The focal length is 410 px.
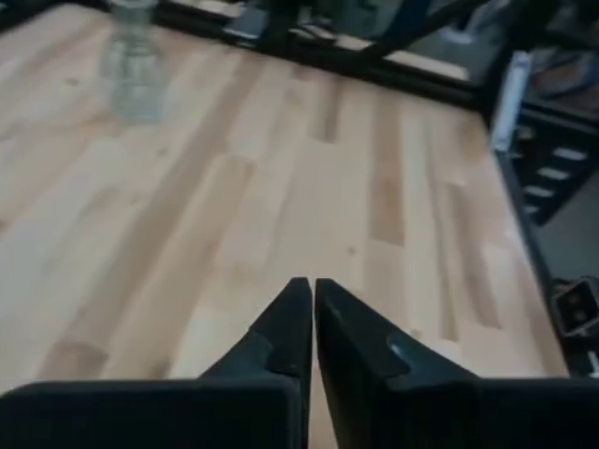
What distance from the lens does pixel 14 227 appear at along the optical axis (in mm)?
327

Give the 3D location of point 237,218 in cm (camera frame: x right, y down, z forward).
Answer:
(-6.2, -0.5, 39.9)

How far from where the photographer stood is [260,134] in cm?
51.0

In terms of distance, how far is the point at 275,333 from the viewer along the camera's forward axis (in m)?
0.073

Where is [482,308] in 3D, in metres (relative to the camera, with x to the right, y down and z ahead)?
(0.173, 0.080, 0.393)

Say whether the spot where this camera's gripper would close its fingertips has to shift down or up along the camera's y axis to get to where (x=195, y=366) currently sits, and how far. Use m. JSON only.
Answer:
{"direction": "down", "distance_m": 0.082}

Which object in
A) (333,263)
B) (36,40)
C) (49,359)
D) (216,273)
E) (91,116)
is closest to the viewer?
(49,359)

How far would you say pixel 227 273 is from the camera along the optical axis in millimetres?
350

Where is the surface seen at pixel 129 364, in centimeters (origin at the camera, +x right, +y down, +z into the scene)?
(-12.0, 9.9, 27.5)

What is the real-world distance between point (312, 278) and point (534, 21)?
52.7 cm

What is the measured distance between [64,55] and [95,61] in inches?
1.67

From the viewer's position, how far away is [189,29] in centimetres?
66.5

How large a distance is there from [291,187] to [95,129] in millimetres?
231

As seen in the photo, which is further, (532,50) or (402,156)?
(532,50)

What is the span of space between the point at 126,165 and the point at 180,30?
1.201ft

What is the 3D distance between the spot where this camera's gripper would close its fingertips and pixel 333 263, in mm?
280

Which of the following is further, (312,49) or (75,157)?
(312,49)

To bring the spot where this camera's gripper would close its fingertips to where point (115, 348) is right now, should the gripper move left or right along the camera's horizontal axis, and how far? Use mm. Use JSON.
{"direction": "left", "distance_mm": 136}

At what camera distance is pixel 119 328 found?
11.47 inches

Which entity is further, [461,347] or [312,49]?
[312,49]

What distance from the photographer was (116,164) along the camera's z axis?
1.350 feet

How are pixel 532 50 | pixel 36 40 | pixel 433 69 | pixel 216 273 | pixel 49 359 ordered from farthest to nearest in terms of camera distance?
1. pixel 433 69
2. pixel 532 50
3. pixel 36 40
4. pixel 216 273
5. pixel 49 359

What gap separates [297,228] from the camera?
409 millimetres

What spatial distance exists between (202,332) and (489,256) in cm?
31.8

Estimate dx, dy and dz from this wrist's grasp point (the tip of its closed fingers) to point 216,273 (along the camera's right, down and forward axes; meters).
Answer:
(-0.076, 0.023, 0.237)

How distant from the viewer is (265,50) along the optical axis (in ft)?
2.214

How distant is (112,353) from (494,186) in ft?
1.636
